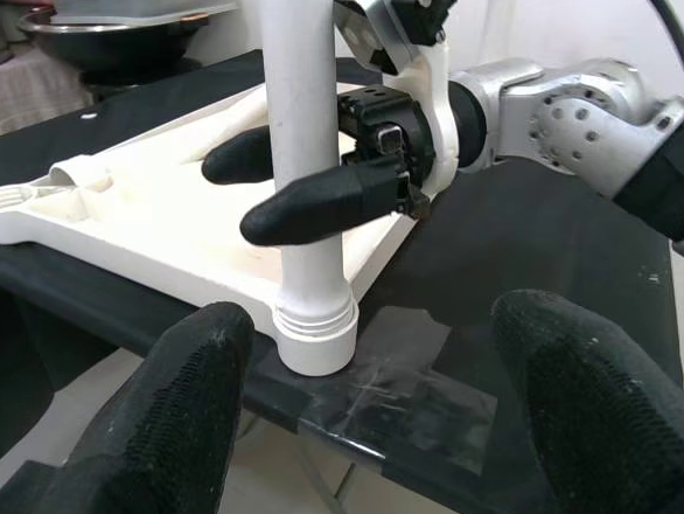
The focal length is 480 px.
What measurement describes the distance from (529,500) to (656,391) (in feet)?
0.711

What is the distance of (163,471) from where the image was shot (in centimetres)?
6.1

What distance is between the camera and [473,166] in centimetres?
27.9

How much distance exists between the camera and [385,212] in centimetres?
21.2

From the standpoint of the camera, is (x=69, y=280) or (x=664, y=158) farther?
(x=69, y=280)

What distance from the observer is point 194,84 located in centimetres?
82.5

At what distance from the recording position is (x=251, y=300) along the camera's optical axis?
1.077 ft

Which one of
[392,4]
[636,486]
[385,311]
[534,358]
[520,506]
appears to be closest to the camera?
[636,486]

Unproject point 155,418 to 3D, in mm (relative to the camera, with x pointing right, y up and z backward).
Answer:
(-25, -22, -64)

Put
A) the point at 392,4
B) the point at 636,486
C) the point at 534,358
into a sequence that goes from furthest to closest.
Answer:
the point at 392,4 > the point at 534,358 > the point at 636,486

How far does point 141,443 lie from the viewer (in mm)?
61

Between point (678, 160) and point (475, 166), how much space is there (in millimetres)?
99

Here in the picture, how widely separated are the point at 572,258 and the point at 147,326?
1.163 feet

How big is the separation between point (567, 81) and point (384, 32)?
106mm

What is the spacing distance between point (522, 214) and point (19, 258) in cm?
47.0

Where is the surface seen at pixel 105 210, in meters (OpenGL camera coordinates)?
(-0.215, 0.042, -0.432)

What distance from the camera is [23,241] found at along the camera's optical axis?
1.403 feet

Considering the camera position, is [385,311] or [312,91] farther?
[385,311]

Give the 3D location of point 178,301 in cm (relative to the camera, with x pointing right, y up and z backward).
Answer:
(-12.6, -3.4, -36.8)

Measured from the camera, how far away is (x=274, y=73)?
0.693 feet

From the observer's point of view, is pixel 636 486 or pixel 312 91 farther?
pixel 312 91

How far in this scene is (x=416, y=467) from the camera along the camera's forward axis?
0.852 ft

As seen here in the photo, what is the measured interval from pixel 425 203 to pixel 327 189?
0.170 ft
